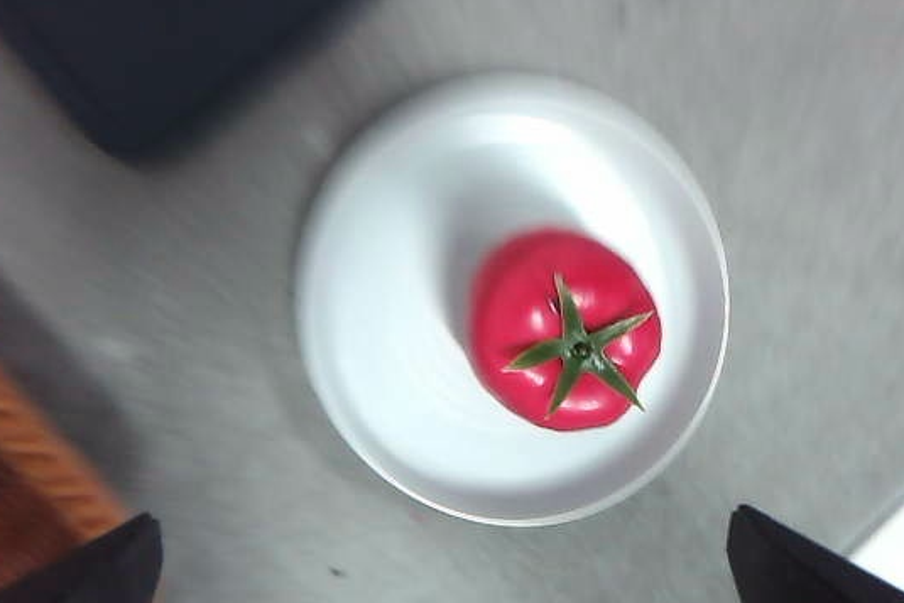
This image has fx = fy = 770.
(1) Do the gripper's fingertips sit more than 10 inches away from the tomato at (565,325), measured in a straight line?
Solution: No.
(2) Would the fingertips move past the plate at (487,159) with the gripper advancing 6 inches?
Solution: No.
(3) Along the horizontal axis, does the gripper sit right of the plate at (487,159)?
Solution: No.
(4) Getting the plate at (487,159) to the basket at (70,505) means moving it which way on screen, right or left?
Solution: Left.
